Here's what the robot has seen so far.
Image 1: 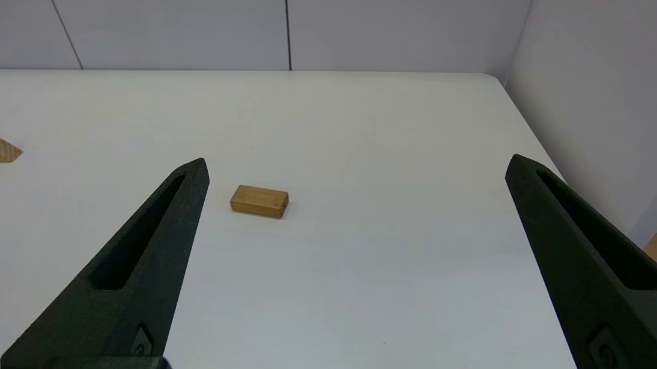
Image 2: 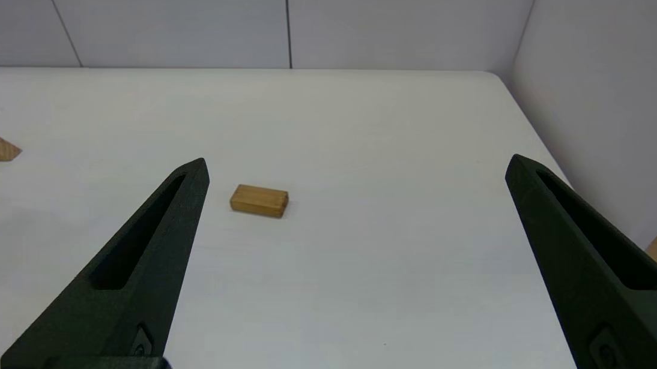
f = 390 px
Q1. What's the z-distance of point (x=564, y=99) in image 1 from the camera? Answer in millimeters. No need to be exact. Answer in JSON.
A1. {"answer_mm": 512}

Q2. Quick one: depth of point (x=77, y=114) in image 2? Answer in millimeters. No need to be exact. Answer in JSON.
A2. {"answer_mm": 585}

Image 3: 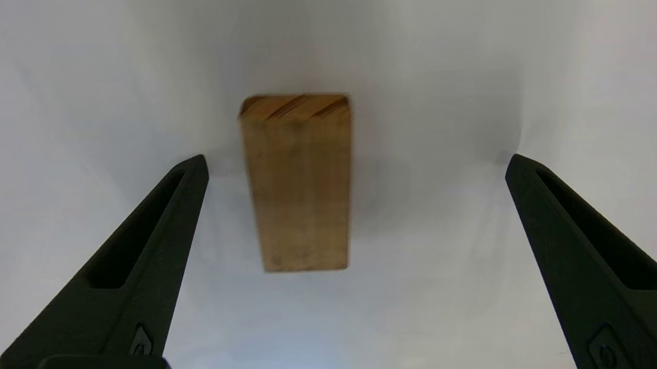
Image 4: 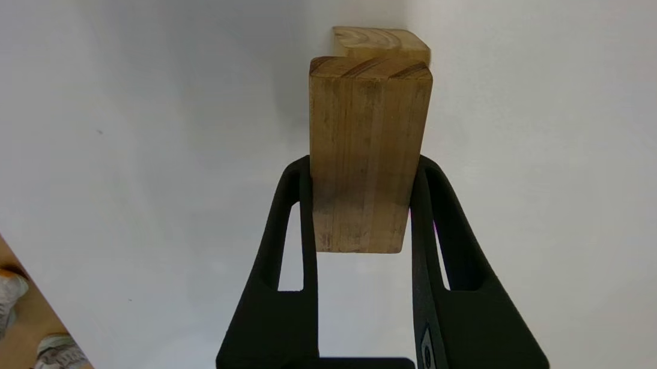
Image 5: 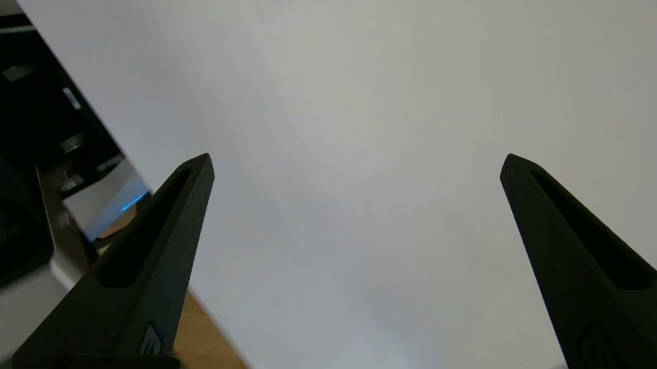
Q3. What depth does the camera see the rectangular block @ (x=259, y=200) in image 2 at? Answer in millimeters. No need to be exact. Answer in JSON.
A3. {"answer_mm": 411}

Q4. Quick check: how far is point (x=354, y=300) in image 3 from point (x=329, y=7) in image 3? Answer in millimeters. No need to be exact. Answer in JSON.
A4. {"answer_mm": 150}

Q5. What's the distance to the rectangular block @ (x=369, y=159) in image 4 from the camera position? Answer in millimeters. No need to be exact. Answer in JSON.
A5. {"answer_mm": 119}

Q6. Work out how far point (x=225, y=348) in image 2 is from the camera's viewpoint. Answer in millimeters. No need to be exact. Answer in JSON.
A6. {"answer_mm": 296}

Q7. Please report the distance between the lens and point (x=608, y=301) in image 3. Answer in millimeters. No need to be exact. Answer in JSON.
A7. {"answer_mm": 82}

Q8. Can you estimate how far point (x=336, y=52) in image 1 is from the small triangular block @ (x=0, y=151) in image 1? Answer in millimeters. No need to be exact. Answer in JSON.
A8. {"answer_mm": 507}

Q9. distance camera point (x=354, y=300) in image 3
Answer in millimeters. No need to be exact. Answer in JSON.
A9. {"answer_mm": 214}

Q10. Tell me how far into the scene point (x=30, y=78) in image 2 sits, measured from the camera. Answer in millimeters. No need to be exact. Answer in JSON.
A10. {"answer_mm": 687}

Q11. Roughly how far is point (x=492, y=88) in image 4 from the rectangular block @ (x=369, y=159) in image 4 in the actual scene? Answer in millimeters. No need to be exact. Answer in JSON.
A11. {"answer_mm": 110}

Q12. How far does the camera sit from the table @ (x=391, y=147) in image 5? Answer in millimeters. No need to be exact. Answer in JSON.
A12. {"answer_mm": 396}

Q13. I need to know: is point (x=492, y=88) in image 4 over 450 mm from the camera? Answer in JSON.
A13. {"answer": false}

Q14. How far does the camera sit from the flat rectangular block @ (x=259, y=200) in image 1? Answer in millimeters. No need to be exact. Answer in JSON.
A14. {"answer_mm": 410}

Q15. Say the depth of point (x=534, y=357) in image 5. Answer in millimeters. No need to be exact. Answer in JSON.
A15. {"answer_mm": 540}

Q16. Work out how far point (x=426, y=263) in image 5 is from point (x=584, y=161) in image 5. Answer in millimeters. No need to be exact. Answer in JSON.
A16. {"answer_mm": 224}

